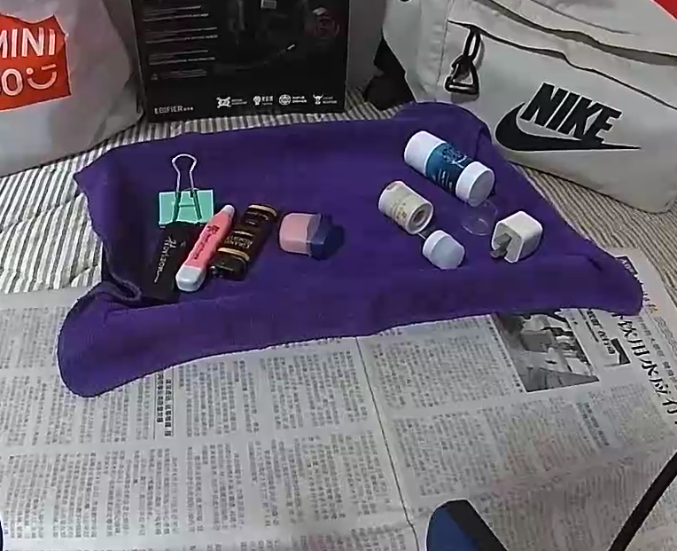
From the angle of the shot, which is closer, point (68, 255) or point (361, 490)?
point (361, 490)

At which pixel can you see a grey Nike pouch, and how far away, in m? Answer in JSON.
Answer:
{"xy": [570, 91], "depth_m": 0.460}

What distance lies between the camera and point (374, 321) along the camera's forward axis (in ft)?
1.094

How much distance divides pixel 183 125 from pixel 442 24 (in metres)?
0.279

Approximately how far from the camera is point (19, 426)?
260 mm

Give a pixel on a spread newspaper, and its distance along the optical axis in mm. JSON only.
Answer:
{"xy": [223, 536], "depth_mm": 229}

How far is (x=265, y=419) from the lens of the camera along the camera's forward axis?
0.285 metres

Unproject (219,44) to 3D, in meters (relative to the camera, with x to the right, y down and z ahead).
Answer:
(-0.106, -0.230, 0.495)

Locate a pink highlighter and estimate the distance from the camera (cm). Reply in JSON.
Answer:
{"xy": [206, 249], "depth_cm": 36.2}

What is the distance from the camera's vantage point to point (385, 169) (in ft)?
1.574

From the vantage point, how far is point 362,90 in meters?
0.633

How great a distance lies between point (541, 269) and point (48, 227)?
376 millimetres

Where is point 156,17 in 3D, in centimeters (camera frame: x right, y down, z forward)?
(-15.8, -25.2, 45.9)

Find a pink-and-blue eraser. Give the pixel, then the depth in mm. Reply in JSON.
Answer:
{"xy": [310, 232], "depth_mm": 374}

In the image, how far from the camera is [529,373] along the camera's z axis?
0.329 meters

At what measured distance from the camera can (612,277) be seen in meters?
0.366

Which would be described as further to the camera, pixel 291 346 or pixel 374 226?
pixel 374 226

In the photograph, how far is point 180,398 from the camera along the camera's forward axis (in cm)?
29.0

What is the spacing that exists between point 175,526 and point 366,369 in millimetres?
143

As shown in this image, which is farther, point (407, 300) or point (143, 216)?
point (143, 216)

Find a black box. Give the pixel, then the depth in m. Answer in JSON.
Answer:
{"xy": [237, 11], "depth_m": 0.476}

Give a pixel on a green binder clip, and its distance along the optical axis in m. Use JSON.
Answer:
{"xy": [184, 203], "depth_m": 0.396}

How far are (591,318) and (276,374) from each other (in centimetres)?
23.5
